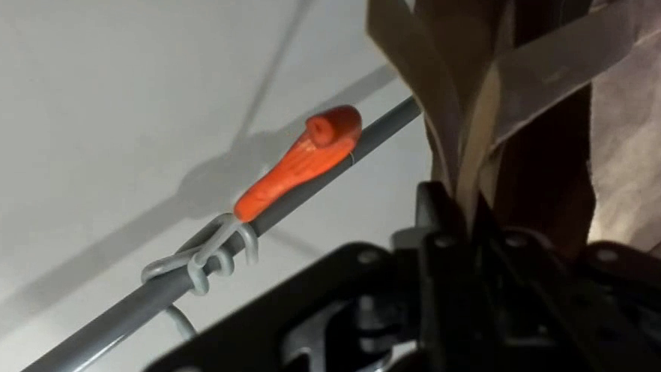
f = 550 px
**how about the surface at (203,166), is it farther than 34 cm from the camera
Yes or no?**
yes

